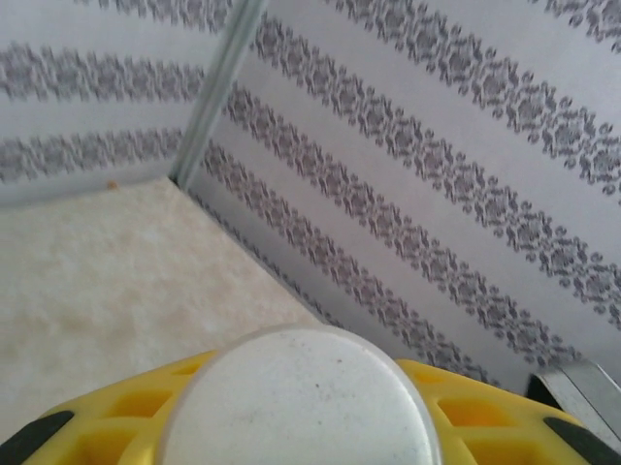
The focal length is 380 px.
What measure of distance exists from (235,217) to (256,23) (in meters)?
0.378

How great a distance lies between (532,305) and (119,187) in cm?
75.7

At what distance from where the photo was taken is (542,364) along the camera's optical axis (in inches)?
24.21

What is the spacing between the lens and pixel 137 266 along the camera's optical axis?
594 mm

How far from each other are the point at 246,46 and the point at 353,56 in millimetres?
209

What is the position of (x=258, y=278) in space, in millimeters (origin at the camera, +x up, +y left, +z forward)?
(-80, 85, 715)

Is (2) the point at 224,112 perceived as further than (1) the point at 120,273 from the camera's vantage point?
Yes

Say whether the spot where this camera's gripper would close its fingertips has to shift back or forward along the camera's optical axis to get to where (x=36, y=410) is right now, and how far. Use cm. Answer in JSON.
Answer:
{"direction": "forward", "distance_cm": 29.9}

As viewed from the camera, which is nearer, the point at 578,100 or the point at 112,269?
the point at 578,100

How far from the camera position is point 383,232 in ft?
2.230

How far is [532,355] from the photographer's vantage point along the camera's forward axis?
24.35 inches

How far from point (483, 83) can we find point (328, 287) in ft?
1.459

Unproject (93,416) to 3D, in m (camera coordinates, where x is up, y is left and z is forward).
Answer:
(-0.030, 0.035, 0.063)

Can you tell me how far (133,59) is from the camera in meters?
0.575

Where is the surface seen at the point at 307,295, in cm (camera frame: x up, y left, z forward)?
(-12.6, -0.6, 79.9)

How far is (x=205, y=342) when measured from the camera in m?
0.555

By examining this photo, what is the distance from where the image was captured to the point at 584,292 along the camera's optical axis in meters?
0.557

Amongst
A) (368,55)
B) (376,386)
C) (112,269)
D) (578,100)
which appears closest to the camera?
(376,386)

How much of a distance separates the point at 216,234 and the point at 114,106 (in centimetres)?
28.3

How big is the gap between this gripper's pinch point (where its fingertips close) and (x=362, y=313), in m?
0.673

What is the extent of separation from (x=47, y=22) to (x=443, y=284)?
0.674 meters

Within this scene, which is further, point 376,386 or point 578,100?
point 578,100

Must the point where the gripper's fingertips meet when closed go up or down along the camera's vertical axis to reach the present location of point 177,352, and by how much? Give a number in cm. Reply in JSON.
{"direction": "down", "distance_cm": 12.5}

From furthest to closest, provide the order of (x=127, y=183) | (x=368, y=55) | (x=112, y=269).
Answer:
1. (x=127, y=183)
2. (x=368, y=55)
3. (x=112, y=269)

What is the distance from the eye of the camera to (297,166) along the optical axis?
28.46 inches

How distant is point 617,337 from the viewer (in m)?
0.554

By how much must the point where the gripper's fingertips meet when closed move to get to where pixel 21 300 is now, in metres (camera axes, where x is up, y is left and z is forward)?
(-0.046, 0.350, 0.374)
